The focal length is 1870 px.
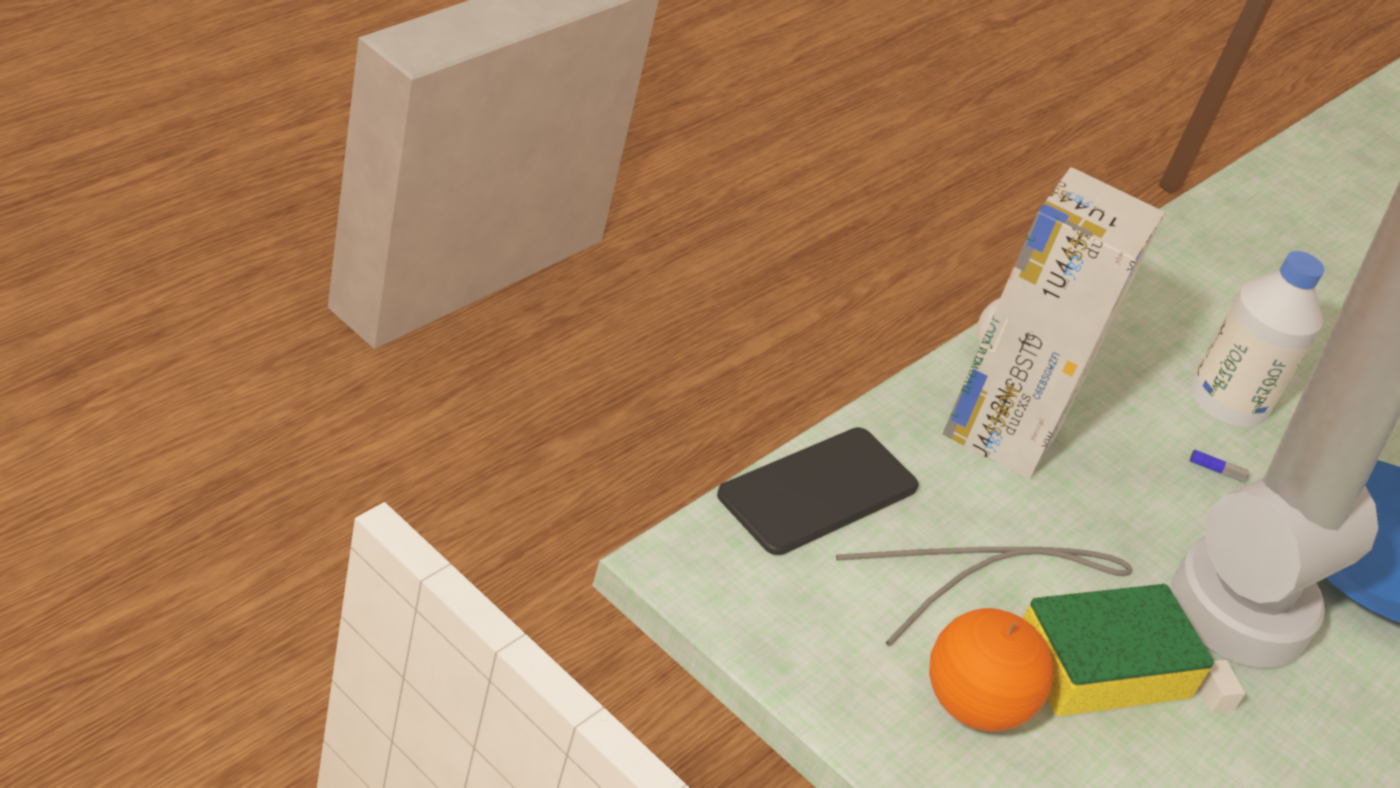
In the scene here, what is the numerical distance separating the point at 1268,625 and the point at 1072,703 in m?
0.166

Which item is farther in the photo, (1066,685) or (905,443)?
(905,443)

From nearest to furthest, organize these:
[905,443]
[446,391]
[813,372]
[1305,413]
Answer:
[1305,413] → [905,443] → [446,391] → [813,372]

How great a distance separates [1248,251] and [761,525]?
63.6 cm

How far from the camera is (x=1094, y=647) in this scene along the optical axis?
1224mm

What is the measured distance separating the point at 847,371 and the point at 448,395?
0.618 meters

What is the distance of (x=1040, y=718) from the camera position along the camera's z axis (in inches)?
48.12

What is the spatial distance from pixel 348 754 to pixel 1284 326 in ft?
2.532

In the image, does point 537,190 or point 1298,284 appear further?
point 537,190

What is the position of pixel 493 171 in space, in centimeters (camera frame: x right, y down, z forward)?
(-28.6, -30.8, 259.3)

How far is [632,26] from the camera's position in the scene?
2631mm

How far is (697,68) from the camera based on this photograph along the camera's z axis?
11.021 feet

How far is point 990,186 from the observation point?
329.1 centimetres

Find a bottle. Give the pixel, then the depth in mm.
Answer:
(1261, 343), 1437 mm

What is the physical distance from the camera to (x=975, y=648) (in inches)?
45.82

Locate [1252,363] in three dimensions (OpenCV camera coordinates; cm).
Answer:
(42.7, -2.4, 145.0)

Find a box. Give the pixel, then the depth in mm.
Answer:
(1051, 320), 1304 mm

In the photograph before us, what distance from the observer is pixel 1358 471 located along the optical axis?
120.7 centimetres

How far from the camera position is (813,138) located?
3278mm
